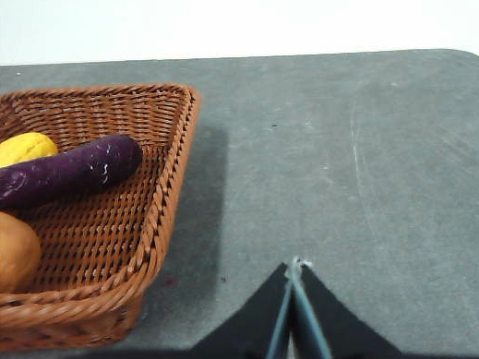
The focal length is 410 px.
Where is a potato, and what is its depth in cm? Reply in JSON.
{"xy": [14, 250], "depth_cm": 23.2}
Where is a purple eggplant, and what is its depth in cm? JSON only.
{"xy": [64, 172], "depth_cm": 29.5}
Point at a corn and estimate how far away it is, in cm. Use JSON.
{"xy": [25, 148], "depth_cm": 33.0}
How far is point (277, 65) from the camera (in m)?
0.69
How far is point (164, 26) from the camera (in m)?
0.65
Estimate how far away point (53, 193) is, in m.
0.29
